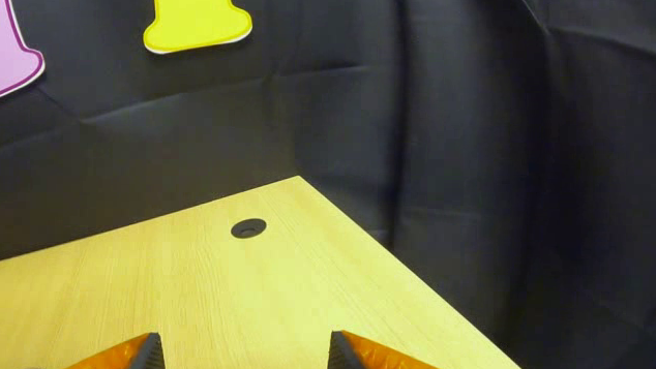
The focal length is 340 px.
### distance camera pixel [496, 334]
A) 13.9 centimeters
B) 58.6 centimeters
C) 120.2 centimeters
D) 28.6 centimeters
B)

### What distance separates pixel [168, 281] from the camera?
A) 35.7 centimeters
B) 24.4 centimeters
A)

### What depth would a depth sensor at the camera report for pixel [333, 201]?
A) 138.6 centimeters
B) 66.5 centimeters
B)

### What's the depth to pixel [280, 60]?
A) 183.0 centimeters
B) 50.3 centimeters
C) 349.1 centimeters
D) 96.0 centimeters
B)

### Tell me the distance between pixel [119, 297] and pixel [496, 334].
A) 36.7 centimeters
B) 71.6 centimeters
B)

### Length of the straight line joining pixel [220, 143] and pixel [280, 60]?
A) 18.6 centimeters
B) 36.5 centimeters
A)

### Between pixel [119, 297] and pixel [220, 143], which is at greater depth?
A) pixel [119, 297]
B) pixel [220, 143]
B)

